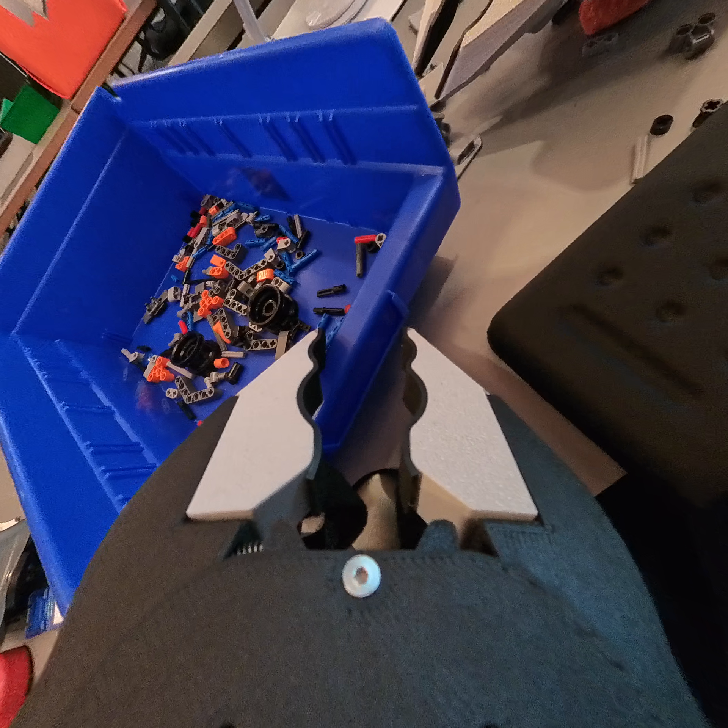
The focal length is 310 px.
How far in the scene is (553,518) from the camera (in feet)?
0.200

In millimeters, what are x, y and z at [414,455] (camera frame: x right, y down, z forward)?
(12, 22, 74)

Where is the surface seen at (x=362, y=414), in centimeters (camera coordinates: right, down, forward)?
(-0.1, 3.0, 18.0)

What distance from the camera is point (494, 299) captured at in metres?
0.163

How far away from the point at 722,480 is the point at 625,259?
0.084 m

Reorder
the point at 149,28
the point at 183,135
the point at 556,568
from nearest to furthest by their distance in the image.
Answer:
the point at 556,568, the point at 183,135, the point at 149,28

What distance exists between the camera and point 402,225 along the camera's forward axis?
139 mm

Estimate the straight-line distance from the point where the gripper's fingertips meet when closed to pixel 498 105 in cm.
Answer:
17.5

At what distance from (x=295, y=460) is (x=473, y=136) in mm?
224

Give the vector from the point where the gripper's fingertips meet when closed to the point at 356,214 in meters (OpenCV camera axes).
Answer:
(-0.005, -0.081, 0.045)

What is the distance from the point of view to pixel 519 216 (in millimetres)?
169

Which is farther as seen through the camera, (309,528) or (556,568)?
(309,528)

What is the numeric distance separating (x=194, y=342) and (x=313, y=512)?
7.29 inches

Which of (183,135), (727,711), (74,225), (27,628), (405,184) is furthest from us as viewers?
(27,628)

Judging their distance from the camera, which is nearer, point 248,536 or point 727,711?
point 248,536

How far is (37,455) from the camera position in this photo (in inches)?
5.75

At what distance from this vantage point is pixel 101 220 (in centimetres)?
26.1

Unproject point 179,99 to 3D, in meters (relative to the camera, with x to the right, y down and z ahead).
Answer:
(-0.111, -0.159, 0.184)

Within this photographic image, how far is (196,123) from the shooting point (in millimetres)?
197

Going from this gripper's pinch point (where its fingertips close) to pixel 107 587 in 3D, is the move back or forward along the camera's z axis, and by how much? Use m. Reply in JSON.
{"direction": "back", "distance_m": 0.100}

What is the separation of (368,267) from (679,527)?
0.182m

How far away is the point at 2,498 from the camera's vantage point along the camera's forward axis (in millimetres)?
407

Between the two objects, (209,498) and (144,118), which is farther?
(144,118)

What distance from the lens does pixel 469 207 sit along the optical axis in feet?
0.603

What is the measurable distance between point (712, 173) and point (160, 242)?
38.0cm

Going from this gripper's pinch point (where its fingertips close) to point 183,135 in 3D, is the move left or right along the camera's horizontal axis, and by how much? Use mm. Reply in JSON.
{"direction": "left", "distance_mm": 130}

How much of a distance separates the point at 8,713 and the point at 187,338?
36.6cm
